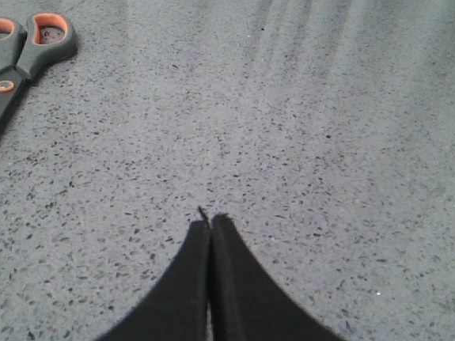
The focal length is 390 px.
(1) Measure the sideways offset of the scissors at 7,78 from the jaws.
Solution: I'd say 12.9 centimeters to the left.
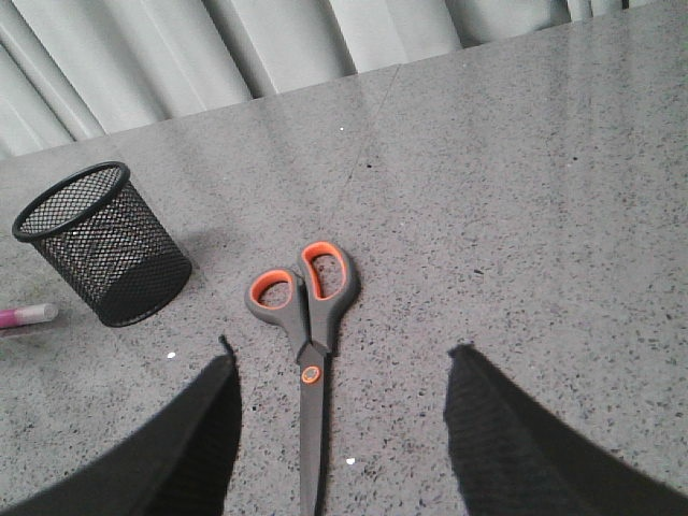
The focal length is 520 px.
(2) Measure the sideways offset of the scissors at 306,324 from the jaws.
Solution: I'd say 2.3 centimeters to the left.
